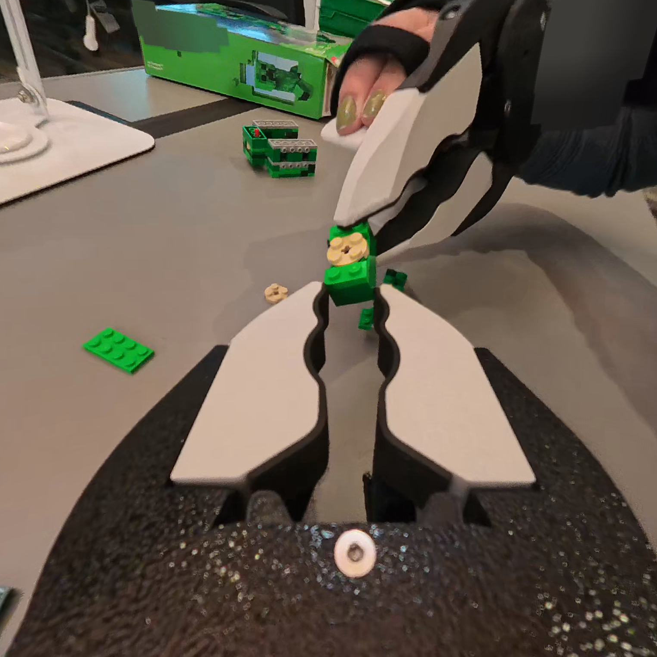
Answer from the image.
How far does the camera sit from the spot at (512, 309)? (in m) 0.268 metres
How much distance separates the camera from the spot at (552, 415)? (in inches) 2.9 inches
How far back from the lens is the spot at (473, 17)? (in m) 0.123 metres
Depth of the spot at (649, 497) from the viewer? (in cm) 18.0 centimetres
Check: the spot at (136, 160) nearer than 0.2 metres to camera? No
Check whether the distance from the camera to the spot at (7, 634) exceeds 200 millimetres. No
